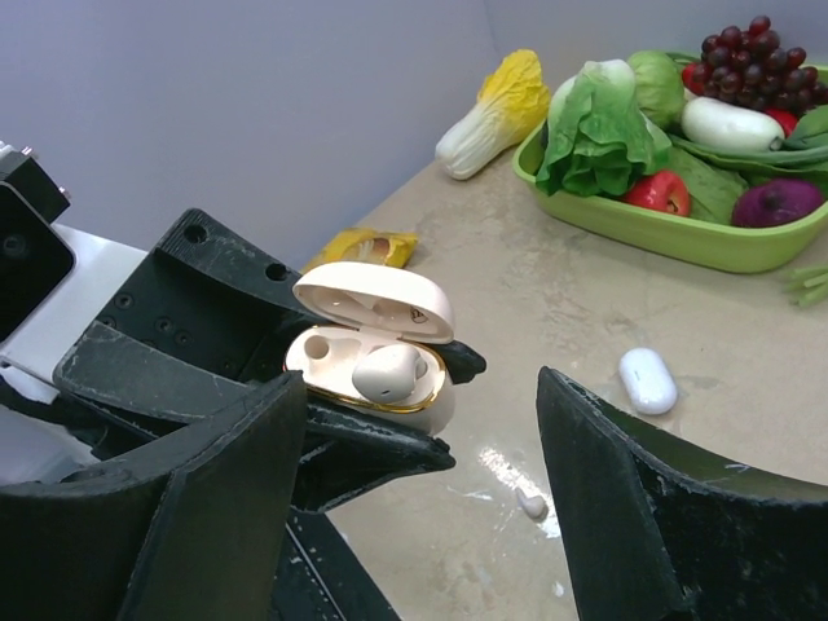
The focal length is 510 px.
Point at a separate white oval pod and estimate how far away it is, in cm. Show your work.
Position in the image: (644, 374)
Opposite edges: (631, 349), (663, 413)
Apparent size = √((663 - 631)² + (413 - 349)²) = 72 px
Actual size ≈ 6.4 cm
Distance = focal length × actual size / apparent size = 510 × 6.4 / 72 = 45.3 cm
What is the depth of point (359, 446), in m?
0.153
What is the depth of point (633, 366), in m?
0.464
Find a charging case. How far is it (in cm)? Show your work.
Position in the image: (378, 304)
Opposite edges: (366, 412), (382, 266)
Apparent size = √((382 - 366)² + (412 - 266)²) = 147 px
Actual size ≈ 4.2 cm
Distance = focal length × actual size / apparent size = 510 × 4.2 / 147 = 14.6 cm
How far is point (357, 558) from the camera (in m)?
0.465
